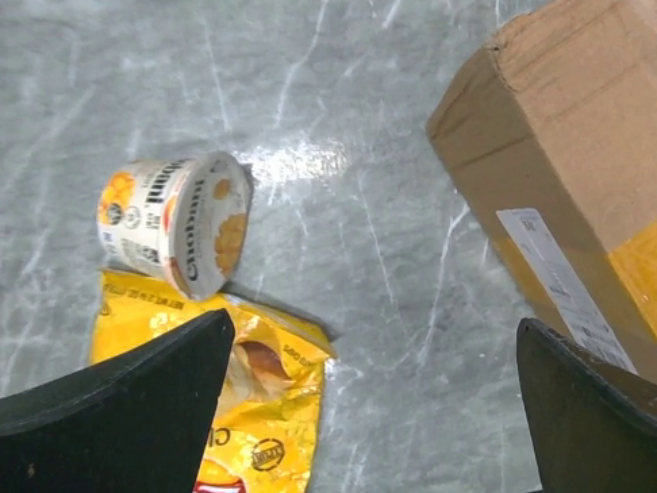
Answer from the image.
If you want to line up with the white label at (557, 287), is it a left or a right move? right
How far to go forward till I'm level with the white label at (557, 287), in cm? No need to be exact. 10 cm
